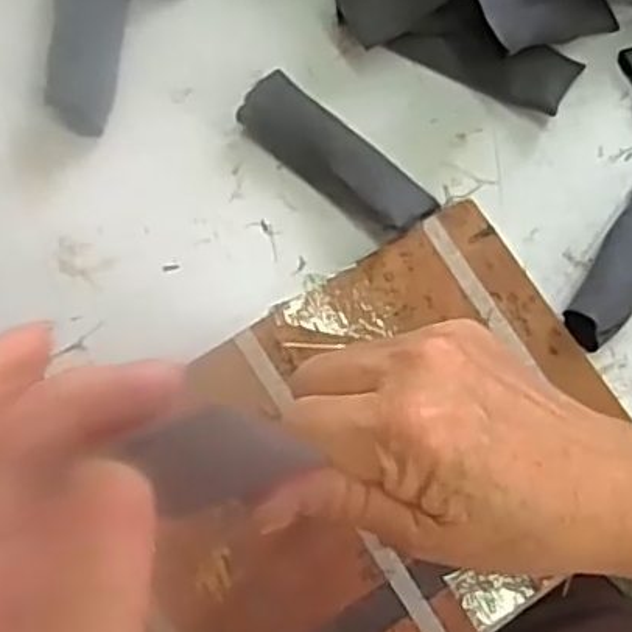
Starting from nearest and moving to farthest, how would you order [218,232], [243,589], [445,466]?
[445,466]
[243,589]
[218,232]

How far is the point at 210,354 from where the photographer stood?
16.62 inches

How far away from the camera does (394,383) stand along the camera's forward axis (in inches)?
9.47

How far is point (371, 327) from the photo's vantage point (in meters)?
0.426

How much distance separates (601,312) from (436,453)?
214 mm

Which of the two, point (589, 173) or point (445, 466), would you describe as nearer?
point (445, 466)

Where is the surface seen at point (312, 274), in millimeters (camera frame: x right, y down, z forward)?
(-1, -21, 445)

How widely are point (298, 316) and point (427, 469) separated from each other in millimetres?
209

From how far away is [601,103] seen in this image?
0.470m

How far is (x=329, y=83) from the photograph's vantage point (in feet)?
1.575

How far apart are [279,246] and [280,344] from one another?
5.7 cm

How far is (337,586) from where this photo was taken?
39.1 cm

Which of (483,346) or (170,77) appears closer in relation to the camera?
(483,346)

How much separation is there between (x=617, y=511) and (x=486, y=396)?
0.051 metres

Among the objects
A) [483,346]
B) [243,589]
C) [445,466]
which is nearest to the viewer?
[445,466]

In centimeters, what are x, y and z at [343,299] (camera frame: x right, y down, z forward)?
(1.4, -0.8, 43.2)

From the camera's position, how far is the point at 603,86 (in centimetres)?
47.3

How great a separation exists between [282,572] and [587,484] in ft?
0.630

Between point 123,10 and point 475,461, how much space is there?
0.352 m

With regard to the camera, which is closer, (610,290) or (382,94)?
(610,290)

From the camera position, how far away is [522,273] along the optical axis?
0.433 meters

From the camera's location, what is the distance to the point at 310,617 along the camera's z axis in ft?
1.278

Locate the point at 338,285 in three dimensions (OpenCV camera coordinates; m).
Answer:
(0.012, -0.015, 0.434)
